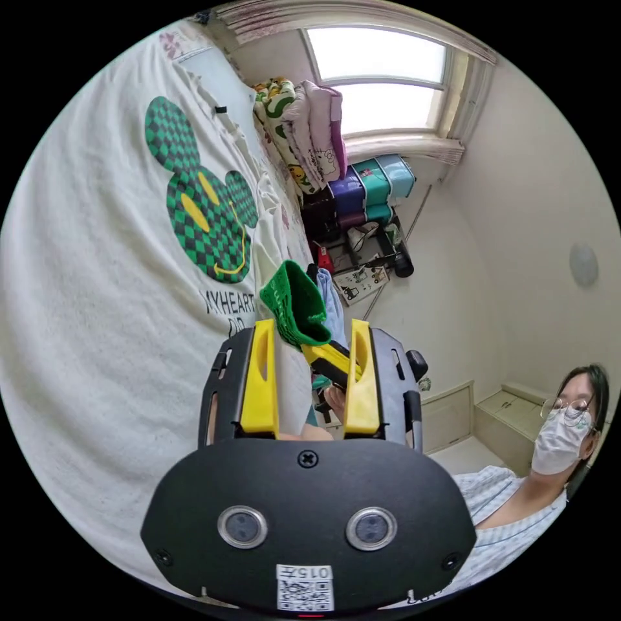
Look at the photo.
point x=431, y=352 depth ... 94.6 in
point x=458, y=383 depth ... 89.5 in
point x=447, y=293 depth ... 93.2 in
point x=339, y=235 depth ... 97.8 in
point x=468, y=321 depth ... 89.7 in
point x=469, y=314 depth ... 89.5 in
